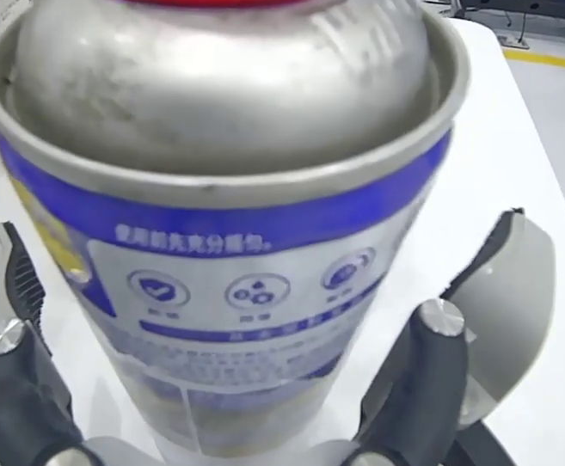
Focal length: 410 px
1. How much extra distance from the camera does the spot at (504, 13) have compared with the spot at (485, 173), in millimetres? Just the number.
1840
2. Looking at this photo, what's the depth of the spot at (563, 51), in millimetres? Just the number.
1891
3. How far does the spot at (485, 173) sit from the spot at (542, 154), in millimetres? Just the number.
56
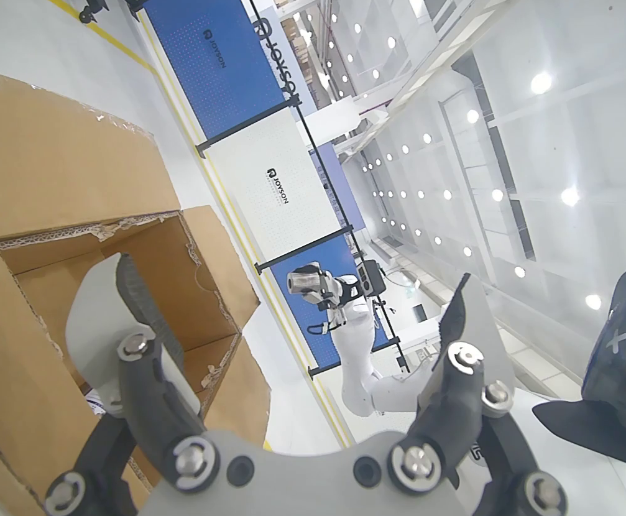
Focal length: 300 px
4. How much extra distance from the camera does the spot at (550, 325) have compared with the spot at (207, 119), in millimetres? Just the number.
1944
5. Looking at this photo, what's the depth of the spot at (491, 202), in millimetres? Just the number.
5383
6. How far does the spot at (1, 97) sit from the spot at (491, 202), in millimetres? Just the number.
6309
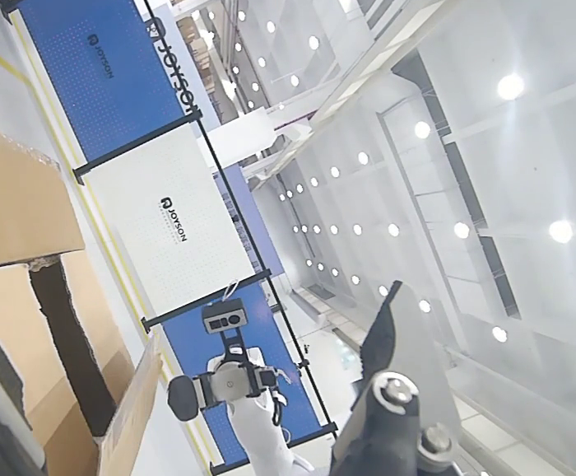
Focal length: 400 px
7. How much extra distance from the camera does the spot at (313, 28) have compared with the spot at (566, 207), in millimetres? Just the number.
1810
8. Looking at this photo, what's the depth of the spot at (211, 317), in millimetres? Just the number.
571
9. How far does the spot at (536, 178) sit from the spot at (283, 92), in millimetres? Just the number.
4319
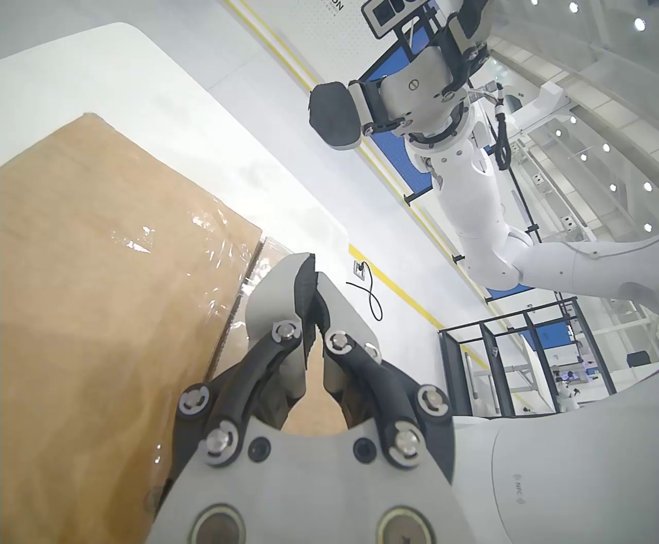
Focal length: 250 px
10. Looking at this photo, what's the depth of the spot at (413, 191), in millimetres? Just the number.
3185
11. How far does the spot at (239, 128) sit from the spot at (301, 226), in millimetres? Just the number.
227
